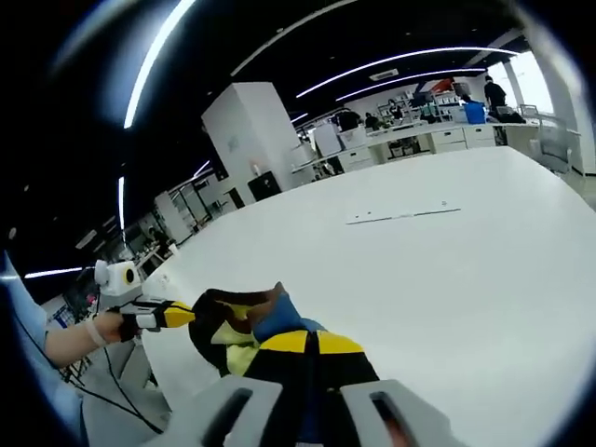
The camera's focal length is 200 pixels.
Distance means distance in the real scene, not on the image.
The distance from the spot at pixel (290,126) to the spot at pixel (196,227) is 4362 mm.
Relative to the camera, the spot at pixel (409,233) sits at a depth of 356 mm.
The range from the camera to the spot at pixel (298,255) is 472 mm.
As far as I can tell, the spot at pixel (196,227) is 5445 mm from the camera.
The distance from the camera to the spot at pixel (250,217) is 1105 mm.
